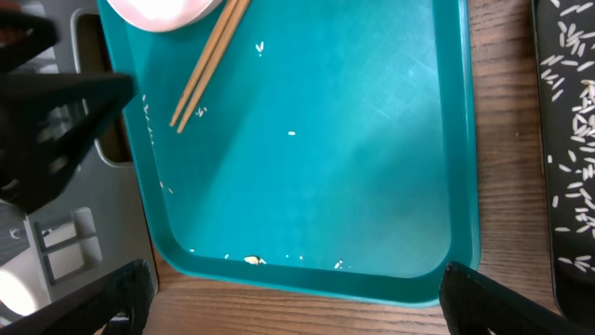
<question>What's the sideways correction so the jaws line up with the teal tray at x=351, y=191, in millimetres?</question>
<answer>Right: 41 millimetres</answer>
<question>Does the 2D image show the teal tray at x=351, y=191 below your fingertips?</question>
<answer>No</answer>
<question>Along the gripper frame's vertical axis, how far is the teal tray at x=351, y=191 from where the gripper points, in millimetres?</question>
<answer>Down: 38 millimetres</answer>
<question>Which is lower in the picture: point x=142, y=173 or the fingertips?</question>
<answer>The fingertips</answer>
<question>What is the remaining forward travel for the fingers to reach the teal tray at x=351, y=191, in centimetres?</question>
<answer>12.3 centimetres</answer>
